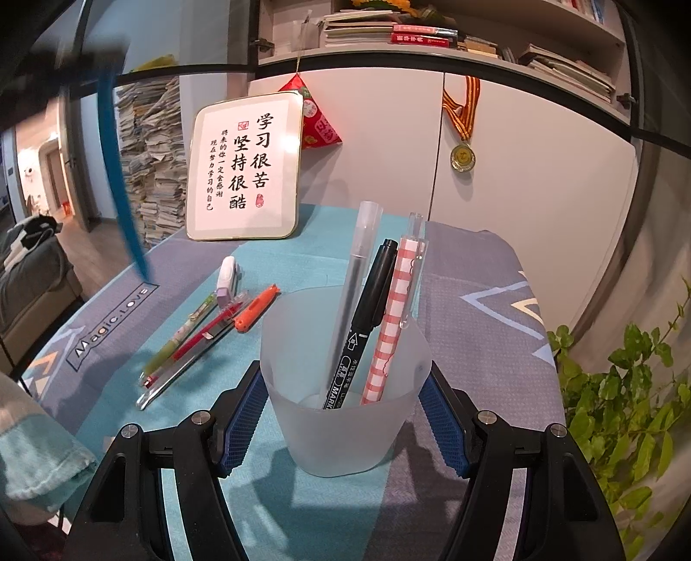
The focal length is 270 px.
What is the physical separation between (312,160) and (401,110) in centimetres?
26.2

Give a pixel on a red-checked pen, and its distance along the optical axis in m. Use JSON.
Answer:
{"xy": [395, 319], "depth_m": 0.116}

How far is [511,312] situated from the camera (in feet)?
0.842

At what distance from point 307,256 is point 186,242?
215 mm

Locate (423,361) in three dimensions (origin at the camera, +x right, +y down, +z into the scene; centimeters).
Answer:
(3.5, 2.9, 11.0)

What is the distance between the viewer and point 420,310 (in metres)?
0.260

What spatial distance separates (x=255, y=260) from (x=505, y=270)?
0.342 metres

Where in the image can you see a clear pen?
(182,371)

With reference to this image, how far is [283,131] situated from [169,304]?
0.288 metres

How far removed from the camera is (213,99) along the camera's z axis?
0.528 meters

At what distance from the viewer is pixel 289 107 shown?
0.325 m

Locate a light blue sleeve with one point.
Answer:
(35, 458)

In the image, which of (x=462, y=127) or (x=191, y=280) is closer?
(x=191, y=280)

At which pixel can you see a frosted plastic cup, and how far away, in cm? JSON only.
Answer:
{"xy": [346, 414], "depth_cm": 8.5}

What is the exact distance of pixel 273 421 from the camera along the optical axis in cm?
16.7

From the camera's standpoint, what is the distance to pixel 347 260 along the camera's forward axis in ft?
1.090

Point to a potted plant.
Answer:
(626,414)

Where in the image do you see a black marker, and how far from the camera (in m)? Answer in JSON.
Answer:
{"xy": [367, 319], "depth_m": 0.125}

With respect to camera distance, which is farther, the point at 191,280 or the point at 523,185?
the point at 523,185

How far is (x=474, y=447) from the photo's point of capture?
0.209 feet

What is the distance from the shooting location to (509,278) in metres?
0.309

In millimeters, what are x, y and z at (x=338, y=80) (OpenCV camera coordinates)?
(-11, -499, 471)
